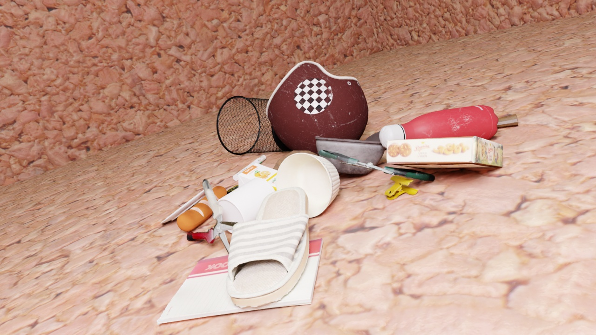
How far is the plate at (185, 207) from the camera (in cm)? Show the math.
Edge pixels: (162, 224), (204, 192)
Real span parallel to the image plane ≈ 11.6 cm
Apparent span = √((204 - 162)² + (224 - 192)²) = 53 px
Focal length ≈ 430 px
Depth = focal length · real span / apparent span = 430 · 11.6 / 53 = 94.1 cm
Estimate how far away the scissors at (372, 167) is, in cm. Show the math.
Edge pixels: (318, 153), (434, 179)
Real span parallel to the image plane ≈ 20.7 cm
Apparent span = √((434 - 318)² + (179 - 153)²) = 119 px
Depth = focal length · real span / apparent span = 430 · 20.7 / 119 = 74.8 cm
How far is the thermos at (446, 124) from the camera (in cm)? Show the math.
Edge pixels: (379, 131), (498, 121)
Real span parallel to the image plane ≈ 22.9 cm
Apparent span = √((498 - 379)² + (131 - 121)²) = 119 px
Depth = focal length · real span / apparent span = 430 · 22.9 / 119 = 82.7 cm
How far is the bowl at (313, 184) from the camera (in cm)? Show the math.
Edge pixels: (283, 159), (332, 200)
Real span parallel to the image plane ≈ 11.5 cm
Apparent span = √((332 - 283)² + (200 - 159)²) = 64 px
Depth = focal length · real span / apparent span = 430 · 11.5 / 64 = 77.3 cm
